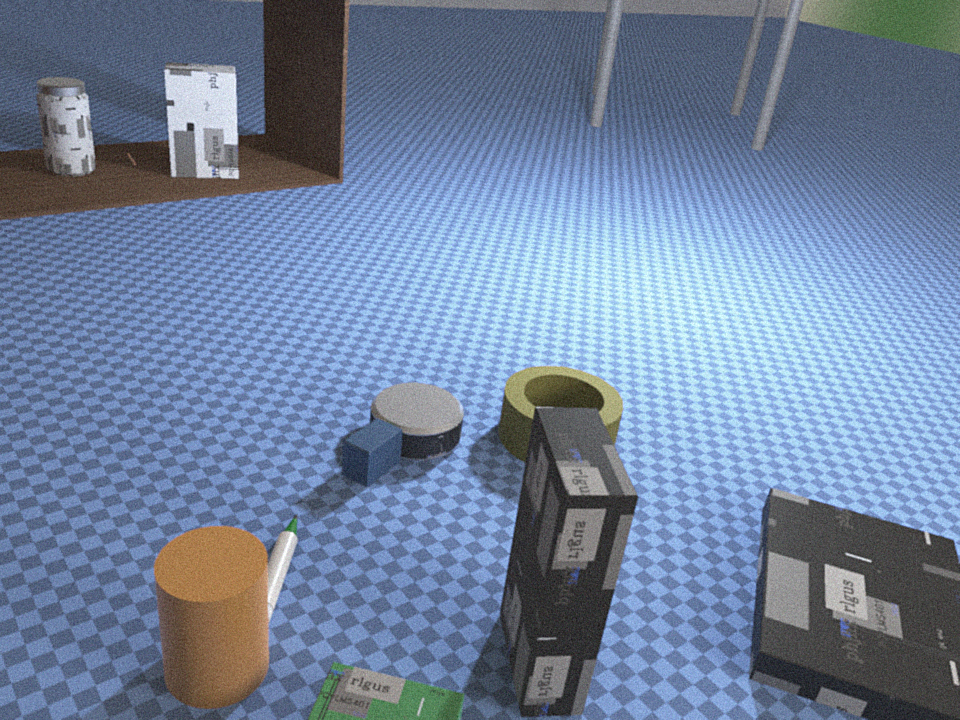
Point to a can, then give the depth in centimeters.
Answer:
(421, 418), 74.4 centimeters

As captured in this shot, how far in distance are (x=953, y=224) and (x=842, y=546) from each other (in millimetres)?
1188

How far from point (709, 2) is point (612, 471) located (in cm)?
481.4

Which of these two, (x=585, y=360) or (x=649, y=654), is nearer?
(x=649, y=654)

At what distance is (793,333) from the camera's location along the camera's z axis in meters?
1.078

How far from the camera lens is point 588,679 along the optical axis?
0.515 meters

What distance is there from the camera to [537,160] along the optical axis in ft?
5.447

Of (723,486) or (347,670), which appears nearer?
(347,670)

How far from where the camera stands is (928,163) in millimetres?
2034

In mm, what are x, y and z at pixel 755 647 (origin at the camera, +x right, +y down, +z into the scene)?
(190, 198, 579)

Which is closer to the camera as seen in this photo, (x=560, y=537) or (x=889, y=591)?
(x=560, y=537)

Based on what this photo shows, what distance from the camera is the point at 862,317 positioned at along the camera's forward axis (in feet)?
3.773

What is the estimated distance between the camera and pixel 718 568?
668 millimetres

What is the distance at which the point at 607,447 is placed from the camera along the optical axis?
19.04 inches

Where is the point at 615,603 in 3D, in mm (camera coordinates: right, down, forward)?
(100, 180, 621)

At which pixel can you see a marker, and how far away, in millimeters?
(280, 562), 600 millimeters

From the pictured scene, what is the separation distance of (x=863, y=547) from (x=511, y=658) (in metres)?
0.309

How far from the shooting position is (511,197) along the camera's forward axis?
1.436 metres

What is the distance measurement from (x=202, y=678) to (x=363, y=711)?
9.7 centimetres
